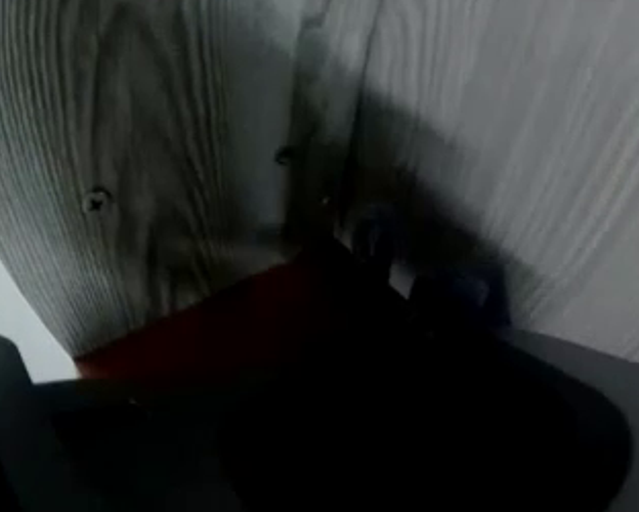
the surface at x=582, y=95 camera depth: 5 centimeters
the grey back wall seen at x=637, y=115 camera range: 5 centimeters
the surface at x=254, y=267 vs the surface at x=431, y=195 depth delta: 3 centimeters
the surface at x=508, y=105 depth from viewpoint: 7 centimeters
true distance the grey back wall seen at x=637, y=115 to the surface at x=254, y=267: 16 centimeters
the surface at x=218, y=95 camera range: 9 centimeters
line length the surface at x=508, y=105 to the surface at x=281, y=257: 13 centimeters
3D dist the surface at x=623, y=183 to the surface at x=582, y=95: 3 centimeters
